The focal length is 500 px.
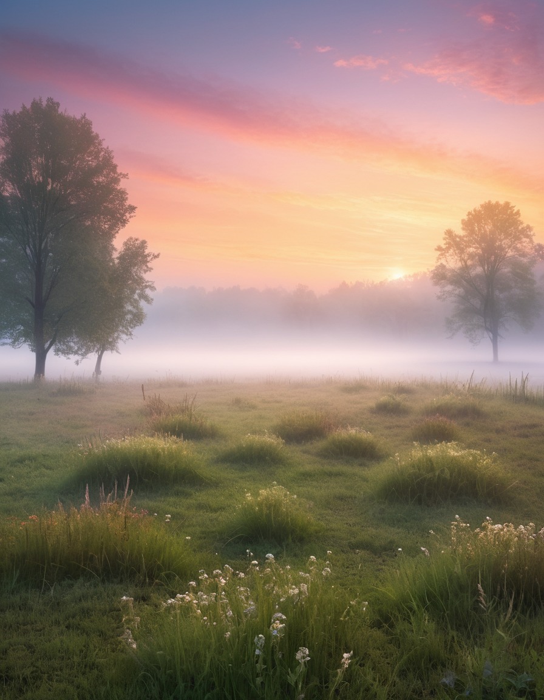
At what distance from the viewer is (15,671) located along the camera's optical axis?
12.8 feet

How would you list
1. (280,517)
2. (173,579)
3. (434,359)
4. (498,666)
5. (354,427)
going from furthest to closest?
(434,359) > (354,427) > (280,517) > (173,579) > (498,666)

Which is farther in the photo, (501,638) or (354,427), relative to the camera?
(354,427)

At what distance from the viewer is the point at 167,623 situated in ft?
13.0

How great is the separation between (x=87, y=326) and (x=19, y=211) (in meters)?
6.95

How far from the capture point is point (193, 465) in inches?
408

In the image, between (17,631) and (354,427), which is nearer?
(17,631)

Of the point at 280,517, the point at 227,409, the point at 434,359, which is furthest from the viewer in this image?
the point at 434,359

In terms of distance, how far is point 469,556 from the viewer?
518 cm

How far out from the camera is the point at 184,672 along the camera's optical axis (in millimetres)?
3455

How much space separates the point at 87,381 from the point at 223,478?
2508 centimetres

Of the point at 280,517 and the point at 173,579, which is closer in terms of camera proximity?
the point at 173,579

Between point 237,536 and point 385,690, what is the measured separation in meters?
3.85

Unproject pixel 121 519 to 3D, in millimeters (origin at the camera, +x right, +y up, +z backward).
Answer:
(-1847, -2071, -6074)

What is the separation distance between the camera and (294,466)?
11.3 metres

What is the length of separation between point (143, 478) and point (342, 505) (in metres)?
3.93

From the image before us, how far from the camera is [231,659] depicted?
3.40 metres

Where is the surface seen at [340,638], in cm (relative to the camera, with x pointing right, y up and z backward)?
(54, -227, -390)

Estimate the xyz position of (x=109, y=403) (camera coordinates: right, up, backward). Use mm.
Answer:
(-7080, -2342, -21625)

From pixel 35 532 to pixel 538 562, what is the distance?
17.8 ft

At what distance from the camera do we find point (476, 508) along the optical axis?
8.47 m

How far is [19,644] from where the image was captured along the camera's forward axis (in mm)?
4273

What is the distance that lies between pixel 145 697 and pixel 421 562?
3158mm
